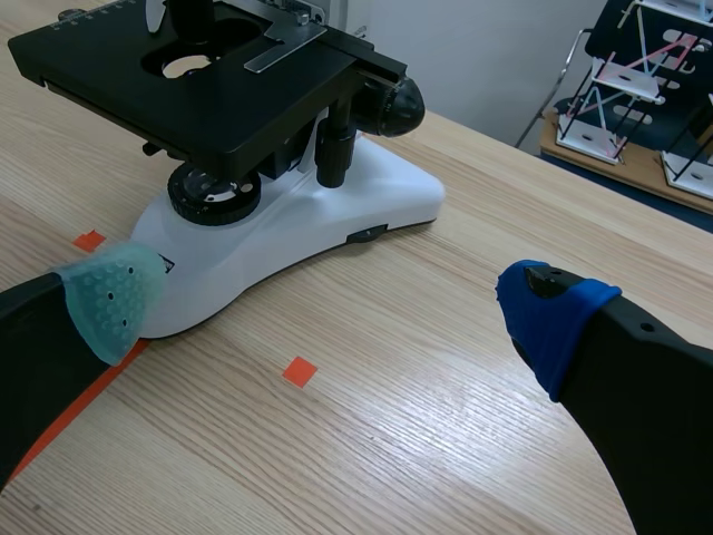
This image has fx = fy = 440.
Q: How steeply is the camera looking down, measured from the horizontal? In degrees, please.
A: About 52°.
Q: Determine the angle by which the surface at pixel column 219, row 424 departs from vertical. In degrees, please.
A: About 90°.
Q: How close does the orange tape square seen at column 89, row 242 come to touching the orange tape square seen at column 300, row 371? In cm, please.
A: About 19.7 centimetres.
